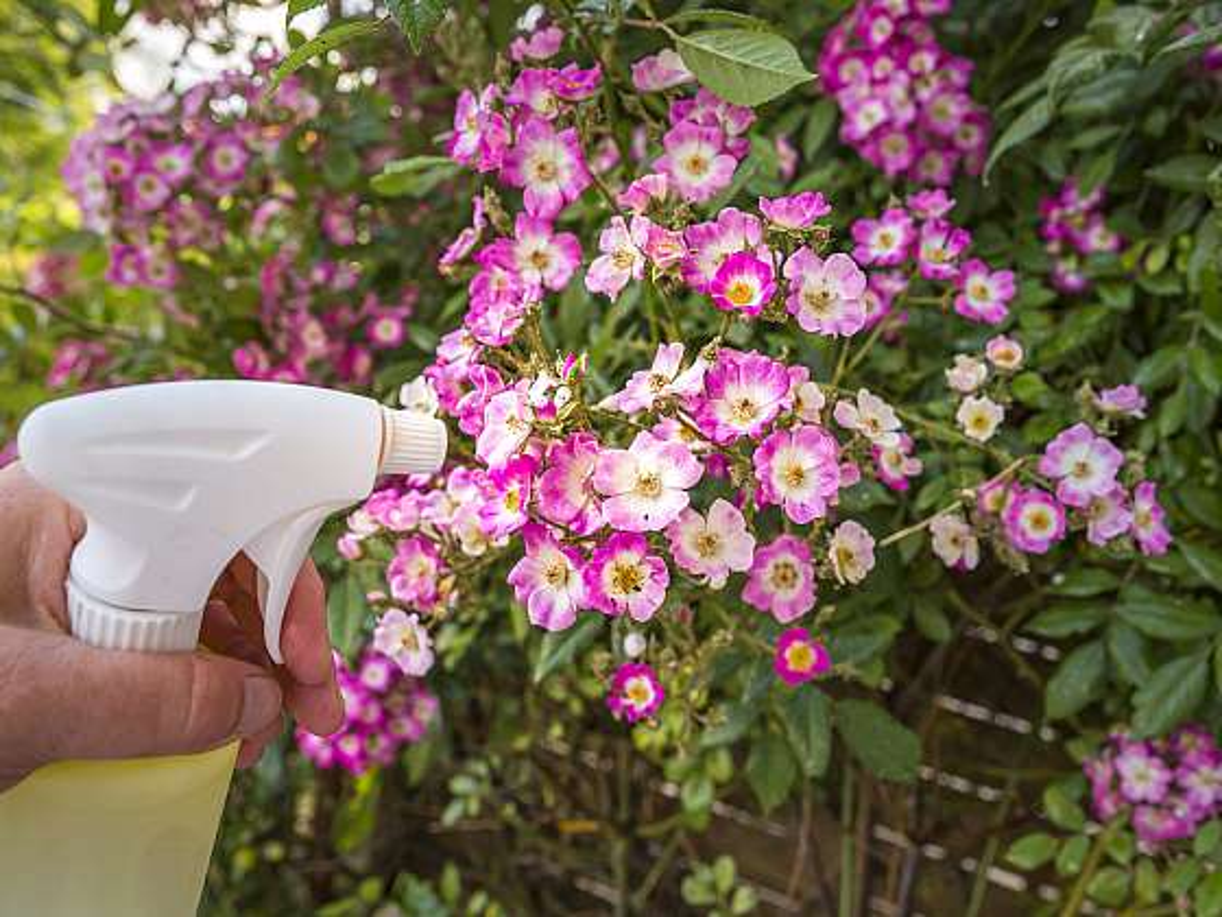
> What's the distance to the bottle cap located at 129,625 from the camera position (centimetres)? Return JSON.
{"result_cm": 44.2}
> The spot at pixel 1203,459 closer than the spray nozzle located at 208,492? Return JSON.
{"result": false}
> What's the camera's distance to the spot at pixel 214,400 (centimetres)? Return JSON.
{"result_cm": 43.7}
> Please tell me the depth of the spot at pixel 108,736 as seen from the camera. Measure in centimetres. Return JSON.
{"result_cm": 44.2}
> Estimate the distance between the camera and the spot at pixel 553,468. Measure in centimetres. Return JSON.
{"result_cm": 48.1}
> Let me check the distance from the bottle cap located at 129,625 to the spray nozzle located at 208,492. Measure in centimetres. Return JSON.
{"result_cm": 3.8}
